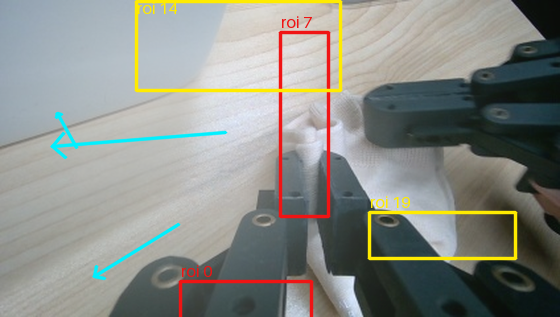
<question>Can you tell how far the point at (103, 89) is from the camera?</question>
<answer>around 9.5 centimeters</answer>
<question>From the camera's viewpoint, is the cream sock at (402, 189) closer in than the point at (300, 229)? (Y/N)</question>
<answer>N</answer>
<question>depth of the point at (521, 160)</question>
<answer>around 9.8 centimeters</answer>
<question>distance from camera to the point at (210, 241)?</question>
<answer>around 11.1 centimeters</answer>
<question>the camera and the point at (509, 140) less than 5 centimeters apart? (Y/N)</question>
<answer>N</answer>
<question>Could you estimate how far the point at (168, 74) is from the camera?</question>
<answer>around 11.1 centimeters</answer>
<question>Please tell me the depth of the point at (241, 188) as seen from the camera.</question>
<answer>around 12.4 centimeters</answer>
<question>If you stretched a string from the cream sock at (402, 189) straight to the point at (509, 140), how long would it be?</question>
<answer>around 5.4 centimeters</answer>
